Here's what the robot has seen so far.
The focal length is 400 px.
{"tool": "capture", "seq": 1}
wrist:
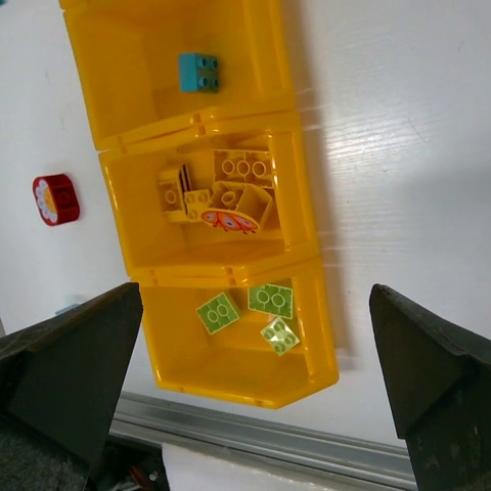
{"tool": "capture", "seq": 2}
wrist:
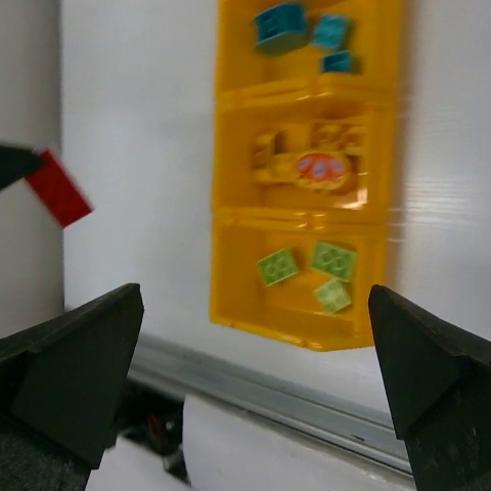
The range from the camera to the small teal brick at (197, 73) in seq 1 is 345 mm.
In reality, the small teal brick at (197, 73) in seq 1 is 34 mm wide.
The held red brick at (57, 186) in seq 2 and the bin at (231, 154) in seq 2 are 182 mm apart.
